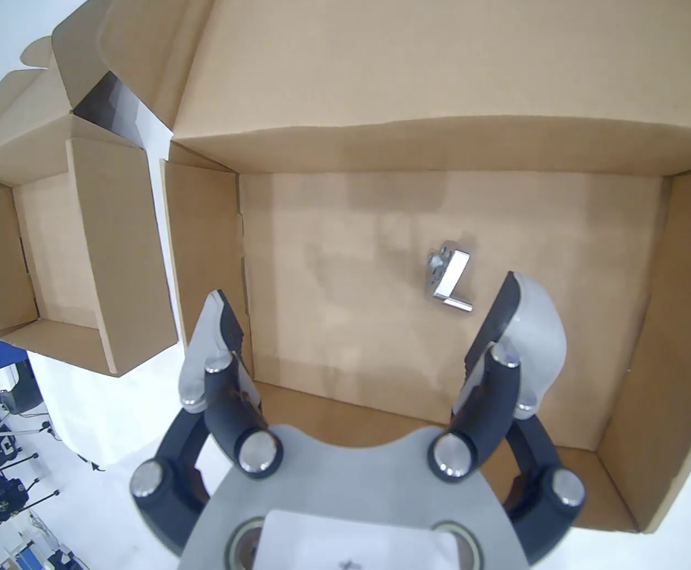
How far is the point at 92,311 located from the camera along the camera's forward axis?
13.25 inches

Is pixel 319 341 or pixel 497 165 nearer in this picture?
pixel 497 165

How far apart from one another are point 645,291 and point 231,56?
0.291 m

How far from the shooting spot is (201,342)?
9.7 centimetres

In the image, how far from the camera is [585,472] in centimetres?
16.4

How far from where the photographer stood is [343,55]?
0.407 ft

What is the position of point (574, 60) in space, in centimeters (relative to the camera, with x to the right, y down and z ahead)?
(9.5, -9.3, 9.5)

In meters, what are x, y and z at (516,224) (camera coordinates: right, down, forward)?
(0.114, -0.040, 0.168)

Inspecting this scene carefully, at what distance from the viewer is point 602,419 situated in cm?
17.6

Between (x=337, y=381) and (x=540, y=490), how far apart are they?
184 mm

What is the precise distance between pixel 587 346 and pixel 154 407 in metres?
0.465

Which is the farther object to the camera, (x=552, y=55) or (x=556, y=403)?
(x=556, y=403)

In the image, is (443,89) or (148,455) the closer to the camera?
(443,89)

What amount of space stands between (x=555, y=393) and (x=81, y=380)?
1.973 ft

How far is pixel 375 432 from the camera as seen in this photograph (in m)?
0.212

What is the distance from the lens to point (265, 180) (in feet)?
0.698

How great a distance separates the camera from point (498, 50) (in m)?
0.104
